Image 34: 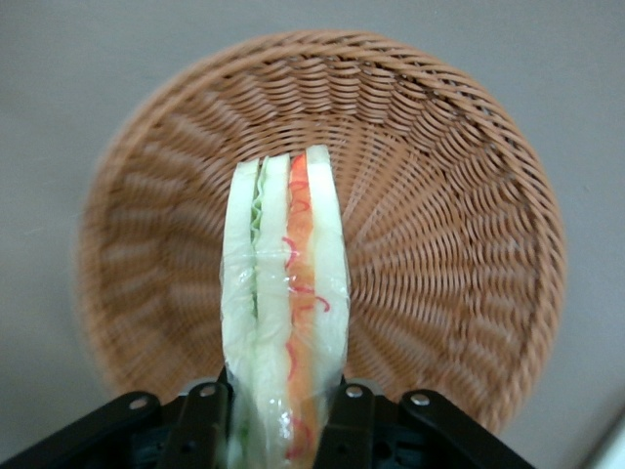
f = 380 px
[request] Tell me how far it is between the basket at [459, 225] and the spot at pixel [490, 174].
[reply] ~45 millimetres
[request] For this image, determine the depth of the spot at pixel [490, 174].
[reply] Depth: 229 millimetres.
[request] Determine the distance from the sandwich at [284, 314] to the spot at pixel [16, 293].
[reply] About 260 millimetres, straight-line.
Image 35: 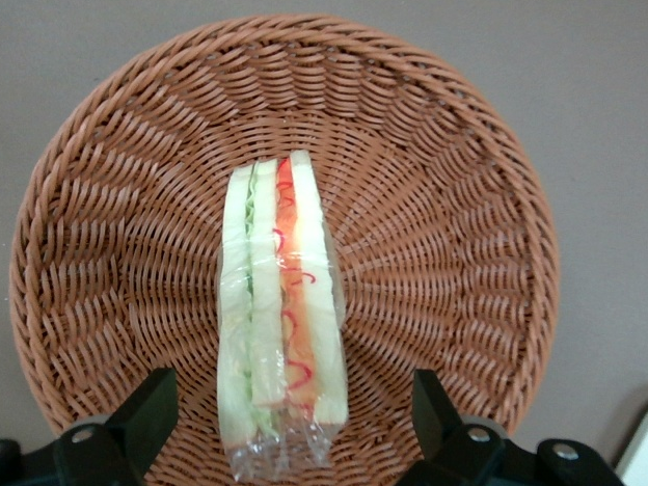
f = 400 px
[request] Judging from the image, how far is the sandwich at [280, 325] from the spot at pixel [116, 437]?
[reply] It's about 67 millimetres.
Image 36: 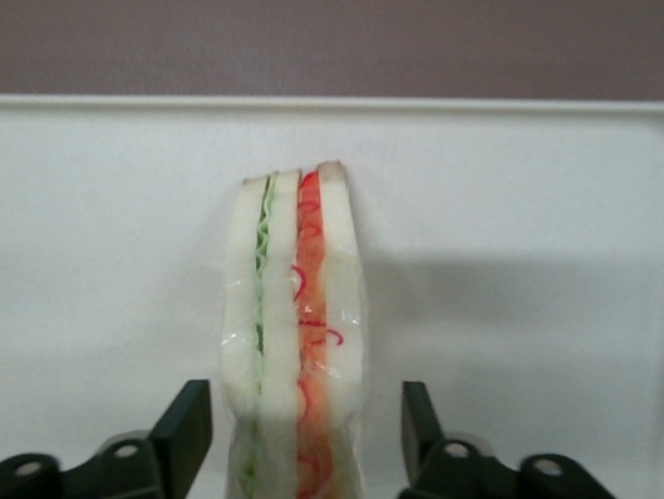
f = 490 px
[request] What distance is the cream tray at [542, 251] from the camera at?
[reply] It's about 222 millimetres away.
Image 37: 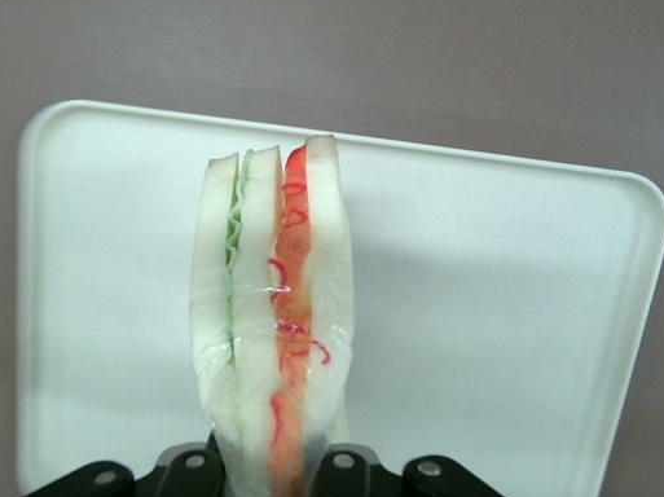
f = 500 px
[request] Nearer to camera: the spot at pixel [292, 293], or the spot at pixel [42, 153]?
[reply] The spot at pixel [292, 293], I think.
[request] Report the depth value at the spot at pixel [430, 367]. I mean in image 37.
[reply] 318 millimetres from the camera.
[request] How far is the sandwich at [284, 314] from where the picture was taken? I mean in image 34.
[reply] Approximately 132 millimetres.
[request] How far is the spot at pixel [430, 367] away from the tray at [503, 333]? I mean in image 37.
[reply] The distance is about 50 millimetres.
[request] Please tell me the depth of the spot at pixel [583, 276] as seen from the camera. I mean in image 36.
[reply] Around 223 millimetres.
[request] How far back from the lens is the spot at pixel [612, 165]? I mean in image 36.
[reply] The depth is 216 millimetres.
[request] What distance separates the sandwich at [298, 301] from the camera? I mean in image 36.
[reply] That's 164 millimetres.
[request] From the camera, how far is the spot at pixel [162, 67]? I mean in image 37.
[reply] Maybe 280 millimetres.
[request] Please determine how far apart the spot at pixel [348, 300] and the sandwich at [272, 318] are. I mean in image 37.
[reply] Approximately 21 millimetres.
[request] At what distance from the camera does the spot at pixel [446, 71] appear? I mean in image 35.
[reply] I'd estimate 207 millimetres.
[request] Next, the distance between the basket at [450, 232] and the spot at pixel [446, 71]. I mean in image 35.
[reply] They're about 96 millimetres apart.
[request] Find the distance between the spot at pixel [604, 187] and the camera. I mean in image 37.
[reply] It's about 305 millimetres away.
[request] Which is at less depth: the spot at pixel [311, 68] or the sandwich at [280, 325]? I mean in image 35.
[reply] Closer: the sandwich at [280, 325]
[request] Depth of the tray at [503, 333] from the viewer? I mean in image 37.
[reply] That's 317 millimetres.
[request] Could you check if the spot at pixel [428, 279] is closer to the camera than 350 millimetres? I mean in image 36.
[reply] Yes
